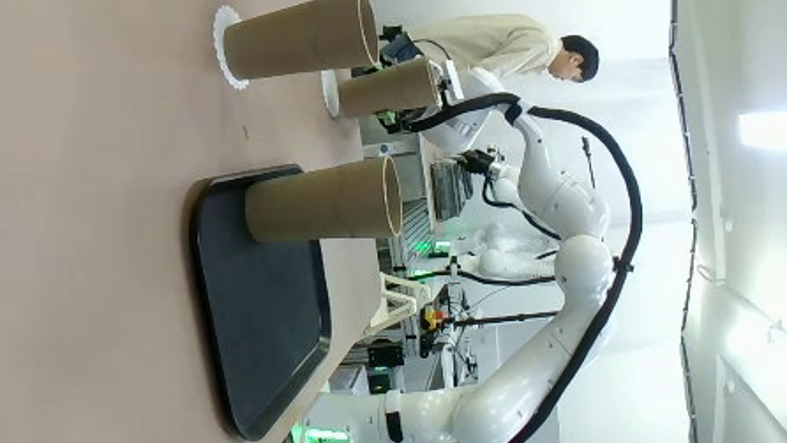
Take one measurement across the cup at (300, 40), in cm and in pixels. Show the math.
True size ~ 7.2 cm
Edge pixels: (296, 5), (304, 72)
Size in pixels = sqrt((304 - 296)**2 + (72 - 5)**2) = 67 px
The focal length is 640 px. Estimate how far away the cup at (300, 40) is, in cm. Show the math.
Distance = focal length * true size / size in pixels = 640 * 7.2 / 67 = 68.8 cm
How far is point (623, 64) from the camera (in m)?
3.152
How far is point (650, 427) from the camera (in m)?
3.776
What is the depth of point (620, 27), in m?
3.048
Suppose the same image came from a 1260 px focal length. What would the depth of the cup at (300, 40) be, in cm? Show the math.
Distance = focal length * true size / size in pixels = 1260 * 7.2 / 67 = 135.4 cm
